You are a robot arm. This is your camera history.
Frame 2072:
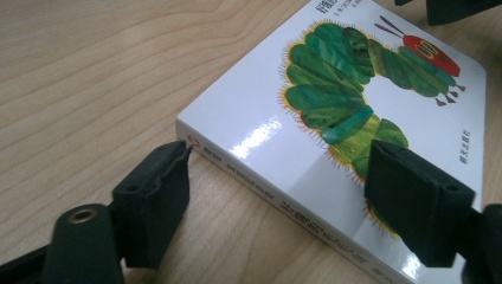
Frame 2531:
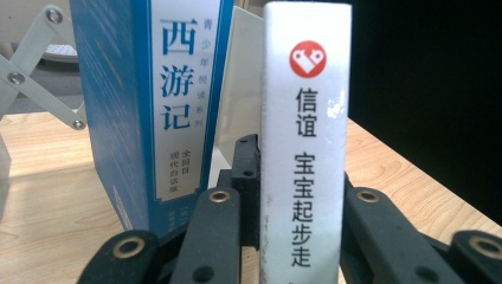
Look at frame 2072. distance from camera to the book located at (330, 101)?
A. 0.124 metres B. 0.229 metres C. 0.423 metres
A. 0.124 metres
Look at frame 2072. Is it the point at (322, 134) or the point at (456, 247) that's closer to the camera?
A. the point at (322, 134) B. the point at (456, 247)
B. the point at (456, 247)
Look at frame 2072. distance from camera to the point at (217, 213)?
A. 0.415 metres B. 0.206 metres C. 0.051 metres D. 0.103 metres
D. 0.103 metres
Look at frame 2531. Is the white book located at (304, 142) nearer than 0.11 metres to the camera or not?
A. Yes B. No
A. Yes
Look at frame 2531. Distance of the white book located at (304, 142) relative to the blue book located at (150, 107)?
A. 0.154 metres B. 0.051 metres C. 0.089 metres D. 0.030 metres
B. 0.051 metres
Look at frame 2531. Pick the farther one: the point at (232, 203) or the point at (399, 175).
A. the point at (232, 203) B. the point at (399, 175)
B. the point at (399, 175)
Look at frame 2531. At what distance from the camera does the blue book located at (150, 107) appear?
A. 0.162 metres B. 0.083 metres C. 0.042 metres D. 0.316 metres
B. 0.083 metres
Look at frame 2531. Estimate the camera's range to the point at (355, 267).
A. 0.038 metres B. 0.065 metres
B. 0.065 metres
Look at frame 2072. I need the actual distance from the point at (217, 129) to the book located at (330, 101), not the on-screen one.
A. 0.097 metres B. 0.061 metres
B. 0.061 metres
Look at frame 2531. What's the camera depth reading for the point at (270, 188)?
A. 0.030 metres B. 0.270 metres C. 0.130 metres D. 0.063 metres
D. 0.063 metres
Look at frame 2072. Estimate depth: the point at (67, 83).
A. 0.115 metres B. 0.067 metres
A. 0.115 metres
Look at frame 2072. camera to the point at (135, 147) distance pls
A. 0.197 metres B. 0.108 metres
B. 0.108 metres
